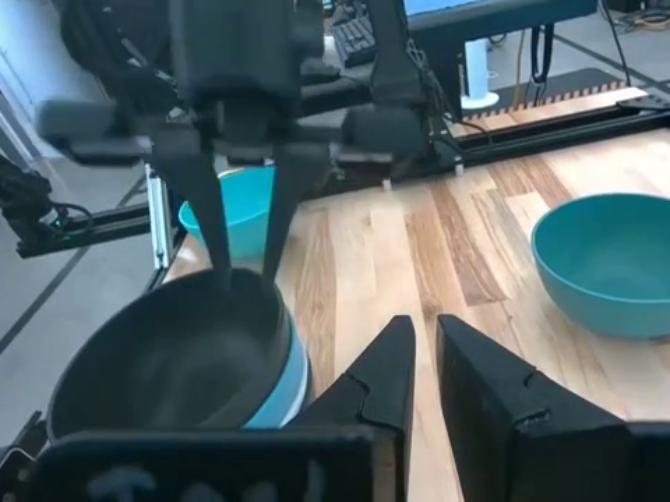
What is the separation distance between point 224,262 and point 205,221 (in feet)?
0.084

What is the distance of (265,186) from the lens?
2.077 feet

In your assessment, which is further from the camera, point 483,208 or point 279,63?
point 483,208

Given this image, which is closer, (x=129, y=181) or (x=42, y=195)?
(x=42, y=195)

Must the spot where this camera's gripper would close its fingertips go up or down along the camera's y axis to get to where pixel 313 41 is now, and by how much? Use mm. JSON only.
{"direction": "up", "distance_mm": 108}

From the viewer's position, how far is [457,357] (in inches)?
3.38

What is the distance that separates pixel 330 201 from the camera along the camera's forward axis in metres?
0.667

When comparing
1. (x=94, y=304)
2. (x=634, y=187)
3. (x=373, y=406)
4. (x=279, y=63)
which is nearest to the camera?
(x=373, y=406)

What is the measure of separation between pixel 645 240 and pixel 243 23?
38.9 cm

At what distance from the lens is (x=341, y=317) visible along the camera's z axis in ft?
1.509

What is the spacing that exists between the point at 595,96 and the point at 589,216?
0.445 metres

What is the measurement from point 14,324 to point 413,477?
8.085 ft

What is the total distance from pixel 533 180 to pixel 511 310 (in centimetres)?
24.7

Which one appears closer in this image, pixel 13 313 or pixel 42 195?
pixel 42 195

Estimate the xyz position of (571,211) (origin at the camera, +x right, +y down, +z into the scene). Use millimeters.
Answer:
(220, -37, 399)

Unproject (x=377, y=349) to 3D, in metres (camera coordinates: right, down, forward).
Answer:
(0.008, 0.018, 0.083)

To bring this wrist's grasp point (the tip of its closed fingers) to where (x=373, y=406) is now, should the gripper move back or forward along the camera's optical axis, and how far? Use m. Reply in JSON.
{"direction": "back", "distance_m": 0.046}

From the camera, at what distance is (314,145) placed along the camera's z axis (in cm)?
23.5

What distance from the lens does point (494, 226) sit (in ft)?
1.706

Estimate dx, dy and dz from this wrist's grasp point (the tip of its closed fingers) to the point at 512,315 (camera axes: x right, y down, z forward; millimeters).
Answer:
(143, 41, 295)

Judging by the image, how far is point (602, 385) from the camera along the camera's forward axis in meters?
0.323

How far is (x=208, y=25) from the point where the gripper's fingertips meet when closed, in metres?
0.159

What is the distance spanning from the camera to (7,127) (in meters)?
3.766

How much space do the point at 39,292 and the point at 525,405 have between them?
280.5 cm

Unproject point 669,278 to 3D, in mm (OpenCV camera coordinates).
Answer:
(295, 24, 370)

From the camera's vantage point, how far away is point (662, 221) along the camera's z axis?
378 mm

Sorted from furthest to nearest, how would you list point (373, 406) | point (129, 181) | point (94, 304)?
point (129, 181)
point (94, 304)
point (373, 406)
